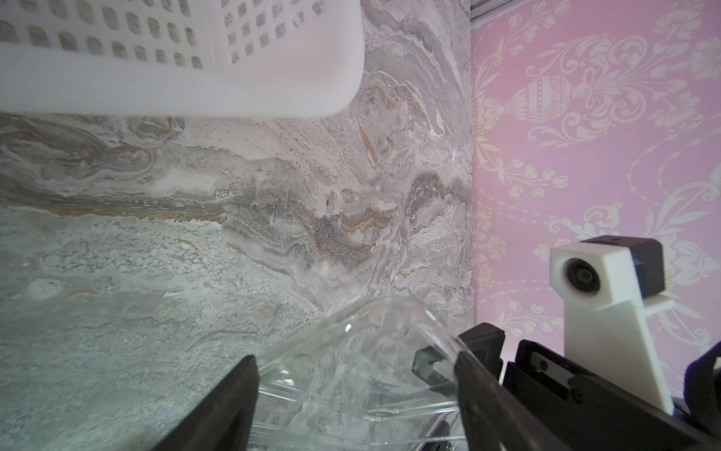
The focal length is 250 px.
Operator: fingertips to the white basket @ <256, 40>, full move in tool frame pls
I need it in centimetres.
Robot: 6.5 centimetres to the left / 11.2 centimetres up / 13.1 centimetres forward
